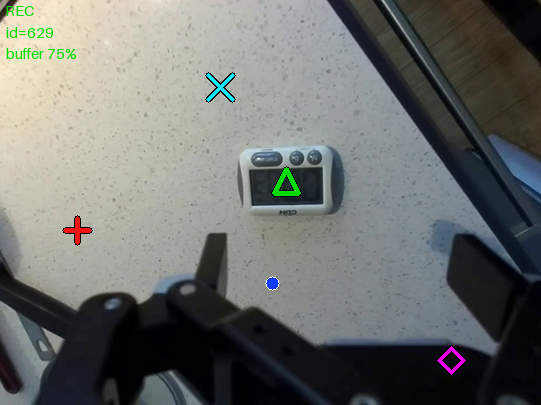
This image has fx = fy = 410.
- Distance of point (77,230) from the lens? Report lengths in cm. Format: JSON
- {"estimate_cm": 41.1}
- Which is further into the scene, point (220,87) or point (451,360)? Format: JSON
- {"estimate": "point (220,87)"}
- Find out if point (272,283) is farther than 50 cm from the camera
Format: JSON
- {"estimate": false}
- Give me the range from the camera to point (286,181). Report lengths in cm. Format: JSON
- {"estimate_cm": 35.3}
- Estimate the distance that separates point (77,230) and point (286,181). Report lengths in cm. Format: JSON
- {"estimate_cm": 22.1}
